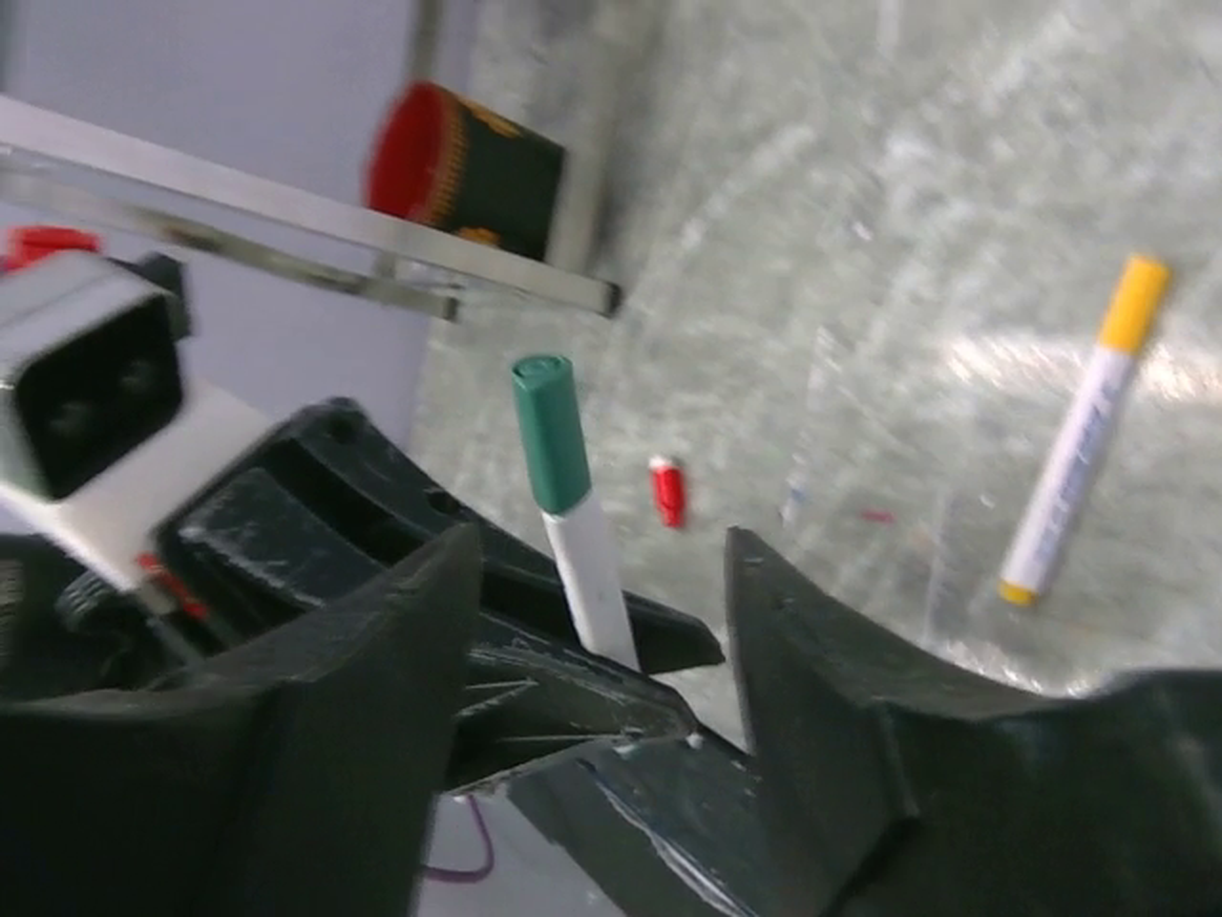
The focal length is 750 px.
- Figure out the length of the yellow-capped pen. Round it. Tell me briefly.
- About 12cm, I think.
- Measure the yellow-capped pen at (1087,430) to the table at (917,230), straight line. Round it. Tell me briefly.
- About 12cm.
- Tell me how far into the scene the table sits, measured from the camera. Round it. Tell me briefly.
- I'd say 32cm.
